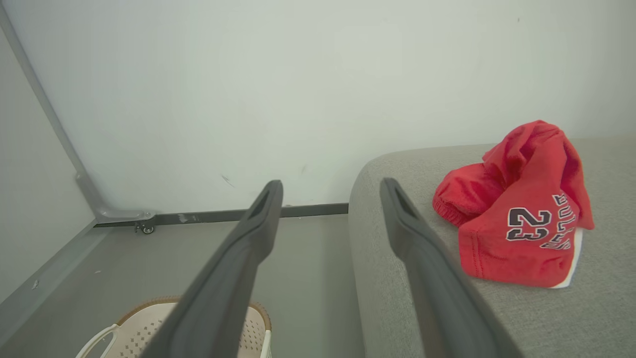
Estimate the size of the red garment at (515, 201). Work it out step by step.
True span ≈ 14.5 cm
Endpoints: (490, 150), (556, 286)
Apparent span = sqrt((556 - 490)^2 + (286 - 150)^2) = 151 px
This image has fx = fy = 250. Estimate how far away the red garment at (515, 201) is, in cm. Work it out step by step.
Distance from the camera = focal length * true span / apparent span = 250 * 14.5 / 151 = 24.0 cm
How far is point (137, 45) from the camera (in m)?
0.647
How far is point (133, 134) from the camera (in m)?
0.778
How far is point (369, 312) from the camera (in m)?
0.344
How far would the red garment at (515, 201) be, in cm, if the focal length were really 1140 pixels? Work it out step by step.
Distance from the camera = focal length * true span / apparent span = 1140 * 14.5 / 151 = 109.5 cm
